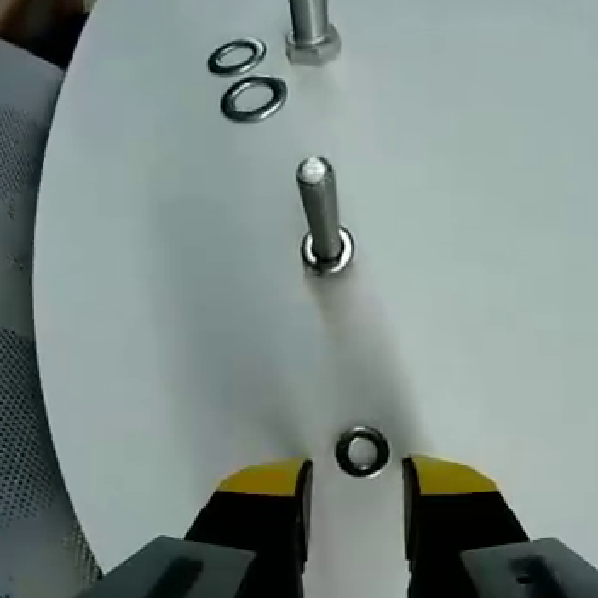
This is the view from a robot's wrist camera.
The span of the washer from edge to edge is 0.8 inches.
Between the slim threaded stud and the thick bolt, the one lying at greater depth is the thick bolt.
